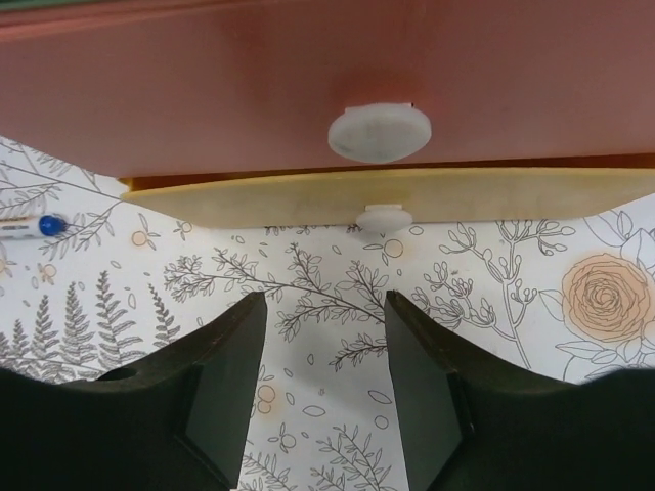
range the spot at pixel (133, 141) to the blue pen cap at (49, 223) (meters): 0.149
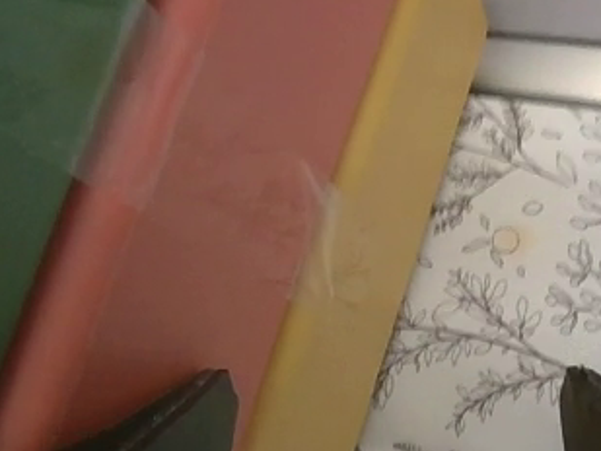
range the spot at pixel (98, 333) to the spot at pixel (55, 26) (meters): 0.047
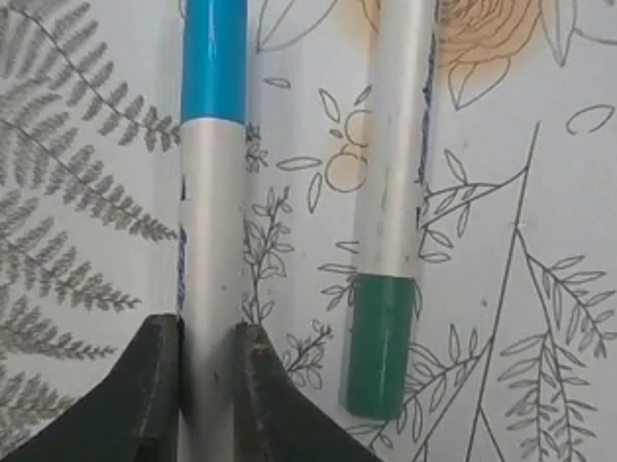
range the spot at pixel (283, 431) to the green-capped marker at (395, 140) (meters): 0.088
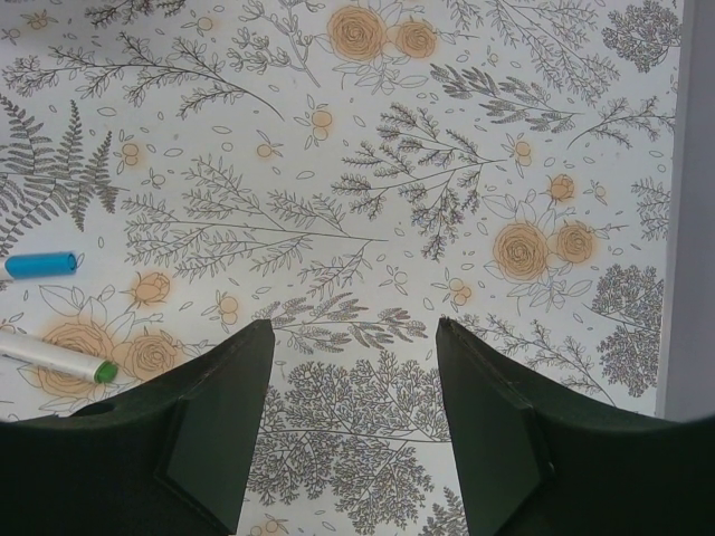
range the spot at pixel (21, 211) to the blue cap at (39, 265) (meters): 0.036
